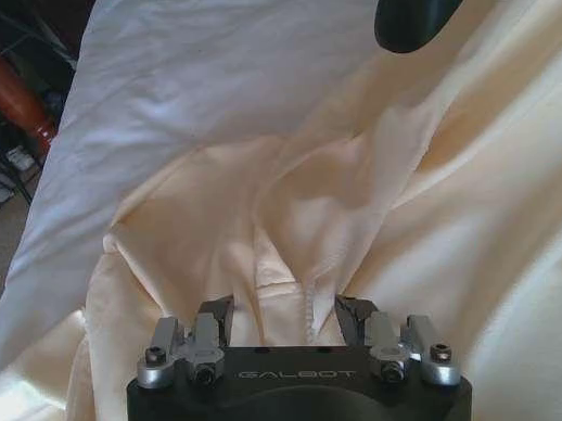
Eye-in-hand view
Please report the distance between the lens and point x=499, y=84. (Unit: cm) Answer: approx. 25.9 cm
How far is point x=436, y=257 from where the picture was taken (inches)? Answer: approx. 9.4 in
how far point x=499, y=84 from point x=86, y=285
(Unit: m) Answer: approx. 0.322 m
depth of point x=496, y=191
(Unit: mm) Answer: approx. 252 mm
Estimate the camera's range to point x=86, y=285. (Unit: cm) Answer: approx. 33.0 cm
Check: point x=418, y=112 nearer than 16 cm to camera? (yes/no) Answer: no
